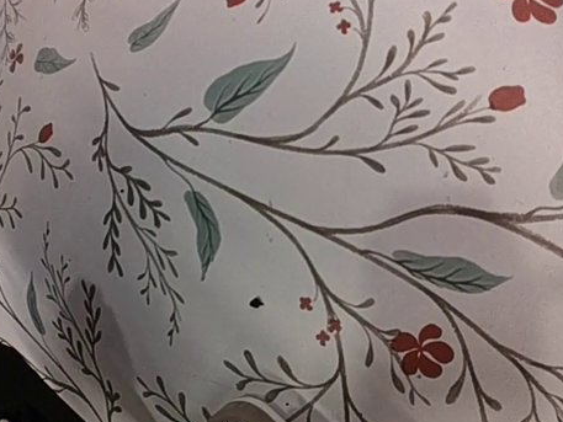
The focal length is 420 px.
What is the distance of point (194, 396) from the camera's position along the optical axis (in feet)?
0.423

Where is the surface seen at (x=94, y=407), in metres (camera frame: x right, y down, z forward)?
(-0.079, 0.082, 0.151)

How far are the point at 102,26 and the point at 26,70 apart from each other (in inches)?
2.17

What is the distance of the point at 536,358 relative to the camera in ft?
0.286

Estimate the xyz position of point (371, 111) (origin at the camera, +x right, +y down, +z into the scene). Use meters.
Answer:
(0.023, -0.026, 0.104)

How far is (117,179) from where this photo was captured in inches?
5.50

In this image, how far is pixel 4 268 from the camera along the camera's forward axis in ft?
0.577

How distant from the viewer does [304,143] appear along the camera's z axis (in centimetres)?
11.2

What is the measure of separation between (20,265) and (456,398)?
7.27 inches

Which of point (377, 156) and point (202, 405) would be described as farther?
point (202, 405)

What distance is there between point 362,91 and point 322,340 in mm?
67

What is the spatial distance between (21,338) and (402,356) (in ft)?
0.577

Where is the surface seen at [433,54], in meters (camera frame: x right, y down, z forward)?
(0.038, -0.040, 0.097)

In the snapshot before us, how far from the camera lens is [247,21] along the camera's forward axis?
11.8 centimetres

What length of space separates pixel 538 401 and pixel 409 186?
6.6 cm

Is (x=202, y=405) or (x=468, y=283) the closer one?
(x=468, y=283)

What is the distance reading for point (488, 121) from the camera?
92 mm

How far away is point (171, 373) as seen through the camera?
13.2 centimetres

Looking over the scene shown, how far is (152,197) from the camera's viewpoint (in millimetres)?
133

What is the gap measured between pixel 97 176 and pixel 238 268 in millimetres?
67

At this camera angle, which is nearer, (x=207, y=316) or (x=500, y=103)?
(x=500, y=103)
